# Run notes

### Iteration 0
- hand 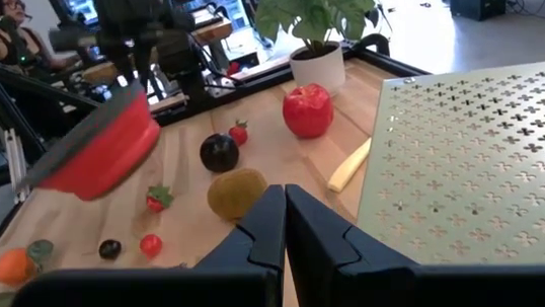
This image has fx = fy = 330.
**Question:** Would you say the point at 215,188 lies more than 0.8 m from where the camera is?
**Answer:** No


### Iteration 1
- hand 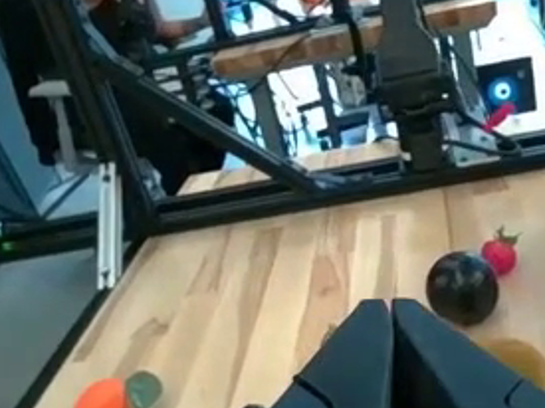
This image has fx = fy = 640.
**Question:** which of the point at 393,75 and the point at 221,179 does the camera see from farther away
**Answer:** point at 221,179

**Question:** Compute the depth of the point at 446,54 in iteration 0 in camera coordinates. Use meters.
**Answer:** 2.692

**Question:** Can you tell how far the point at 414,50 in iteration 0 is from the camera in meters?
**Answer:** 2.930

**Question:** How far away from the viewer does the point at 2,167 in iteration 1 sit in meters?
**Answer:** 3.211

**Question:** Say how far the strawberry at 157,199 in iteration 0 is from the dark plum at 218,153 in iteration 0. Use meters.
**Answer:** 0.104

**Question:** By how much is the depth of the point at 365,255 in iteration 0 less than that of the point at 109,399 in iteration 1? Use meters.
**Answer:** 0.437

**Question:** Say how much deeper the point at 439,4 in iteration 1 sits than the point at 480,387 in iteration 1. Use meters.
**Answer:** 1.545

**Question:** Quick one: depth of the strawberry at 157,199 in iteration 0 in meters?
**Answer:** 0.440

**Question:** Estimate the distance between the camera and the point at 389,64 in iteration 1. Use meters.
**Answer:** 0.691

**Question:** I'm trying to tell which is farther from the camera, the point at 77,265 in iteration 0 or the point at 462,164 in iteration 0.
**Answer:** point at 77,265 in iteration 0

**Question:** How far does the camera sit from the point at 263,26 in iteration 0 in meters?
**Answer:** 0.507

